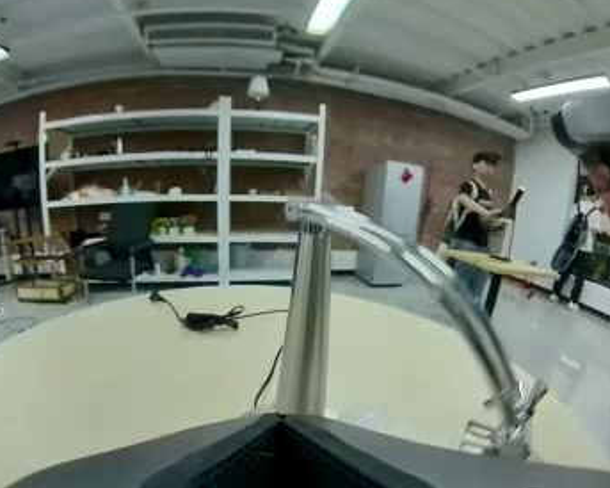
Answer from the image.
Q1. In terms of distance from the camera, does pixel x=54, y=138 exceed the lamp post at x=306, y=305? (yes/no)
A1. yes

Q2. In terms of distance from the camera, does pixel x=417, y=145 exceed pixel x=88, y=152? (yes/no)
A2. yes

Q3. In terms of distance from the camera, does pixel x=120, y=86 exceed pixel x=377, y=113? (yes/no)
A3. no

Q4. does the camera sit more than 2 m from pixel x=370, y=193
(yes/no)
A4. yes

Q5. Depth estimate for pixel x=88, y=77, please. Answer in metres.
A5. 2.40

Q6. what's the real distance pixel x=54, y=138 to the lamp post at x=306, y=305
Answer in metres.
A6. 3.93

